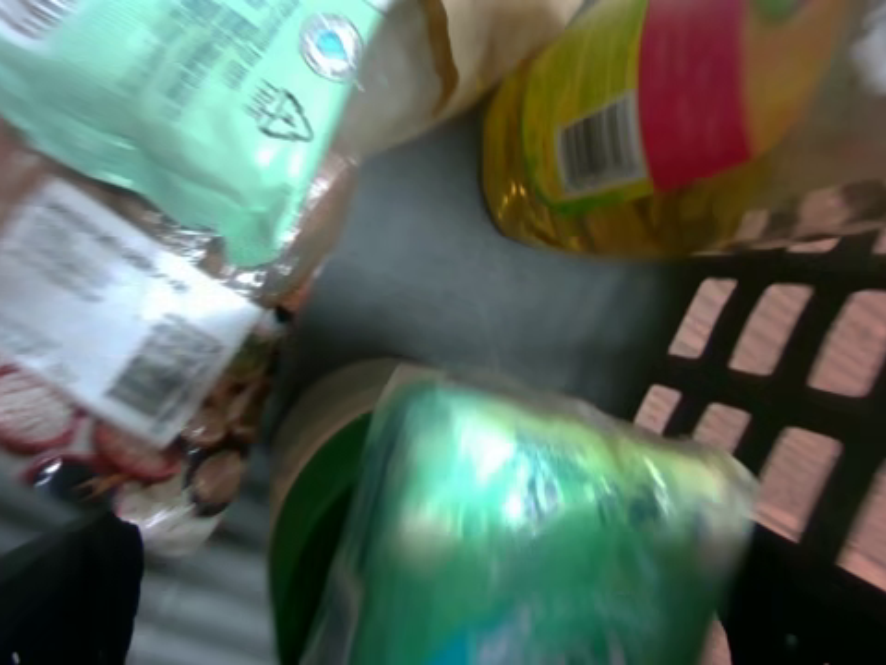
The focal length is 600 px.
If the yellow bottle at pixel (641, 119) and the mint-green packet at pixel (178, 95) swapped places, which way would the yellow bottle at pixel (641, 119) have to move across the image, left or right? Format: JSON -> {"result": "left"}
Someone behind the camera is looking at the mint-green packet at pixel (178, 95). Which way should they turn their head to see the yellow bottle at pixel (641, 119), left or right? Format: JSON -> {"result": "right"}
